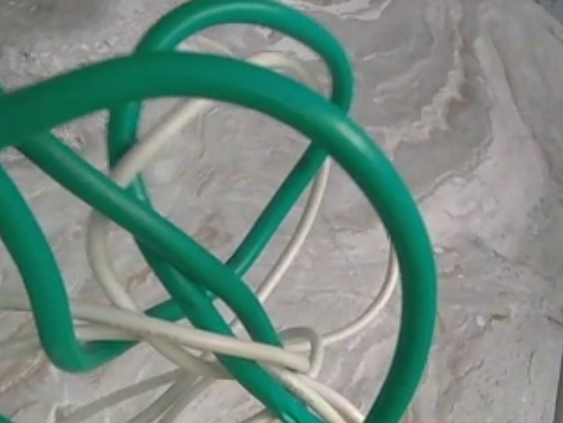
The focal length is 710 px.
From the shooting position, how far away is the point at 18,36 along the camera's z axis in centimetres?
29.8

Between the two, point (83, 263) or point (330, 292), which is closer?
point (83, 263)

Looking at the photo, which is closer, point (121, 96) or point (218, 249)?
point (121, 96)

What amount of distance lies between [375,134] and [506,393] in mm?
148

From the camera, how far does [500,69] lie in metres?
0.470

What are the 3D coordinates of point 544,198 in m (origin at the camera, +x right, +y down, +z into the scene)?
(0.159, -0.008, 0.421)

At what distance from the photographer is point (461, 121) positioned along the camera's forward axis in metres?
0.419

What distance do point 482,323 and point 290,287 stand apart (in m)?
0.108

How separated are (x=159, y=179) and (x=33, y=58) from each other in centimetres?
7.0

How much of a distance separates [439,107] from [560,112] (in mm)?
120

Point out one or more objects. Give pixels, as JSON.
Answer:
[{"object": "thin dark green cable", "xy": [405, 245]}, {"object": "thin whitish cables", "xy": [141, 317]}]

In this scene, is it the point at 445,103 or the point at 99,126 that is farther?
the point at 445,103

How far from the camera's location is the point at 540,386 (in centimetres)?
33.9

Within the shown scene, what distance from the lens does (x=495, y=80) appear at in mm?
460

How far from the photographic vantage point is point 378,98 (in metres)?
0.391

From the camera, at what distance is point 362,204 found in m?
0.344

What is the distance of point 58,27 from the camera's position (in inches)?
12.21

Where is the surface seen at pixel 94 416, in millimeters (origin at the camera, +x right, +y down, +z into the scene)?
(-61, 68, 232)
